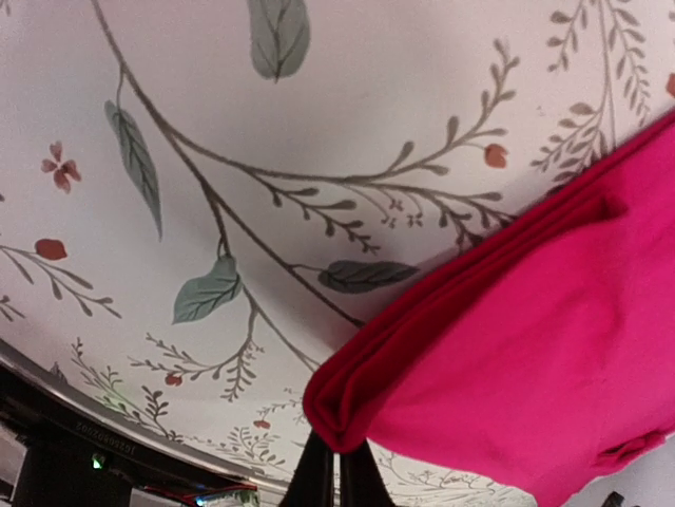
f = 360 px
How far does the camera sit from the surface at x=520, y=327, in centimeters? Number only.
9.6
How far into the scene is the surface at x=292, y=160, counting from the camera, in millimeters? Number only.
67
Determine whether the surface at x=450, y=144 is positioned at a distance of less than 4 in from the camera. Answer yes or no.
Yes.
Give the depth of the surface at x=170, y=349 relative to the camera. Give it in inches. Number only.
4.0
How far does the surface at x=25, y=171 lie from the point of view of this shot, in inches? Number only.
2.4
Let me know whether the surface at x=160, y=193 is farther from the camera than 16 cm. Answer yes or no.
No.
